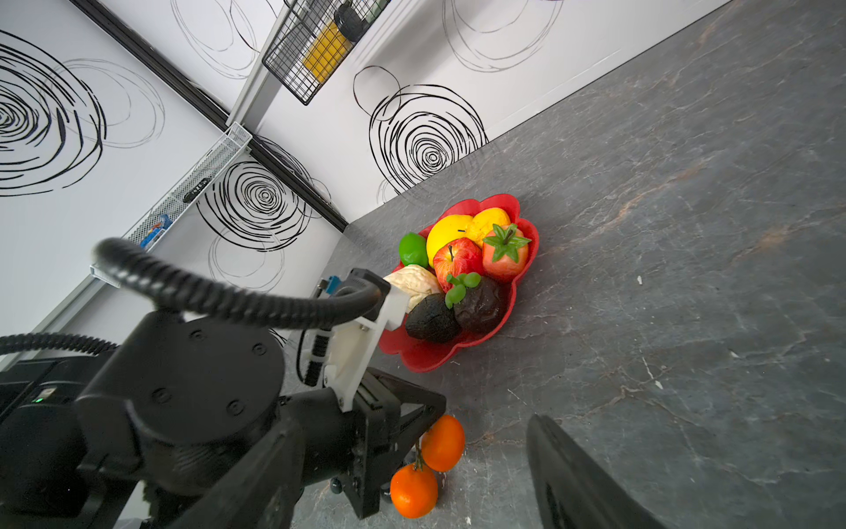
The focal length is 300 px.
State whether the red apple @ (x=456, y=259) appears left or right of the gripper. right
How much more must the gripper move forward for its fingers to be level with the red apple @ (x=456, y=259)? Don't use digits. two hundred sixty-one millimetres
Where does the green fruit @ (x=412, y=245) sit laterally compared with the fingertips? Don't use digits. right: three millimetres
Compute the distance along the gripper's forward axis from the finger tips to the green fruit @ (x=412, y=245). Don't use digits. three hundred fifty-eight millimetres
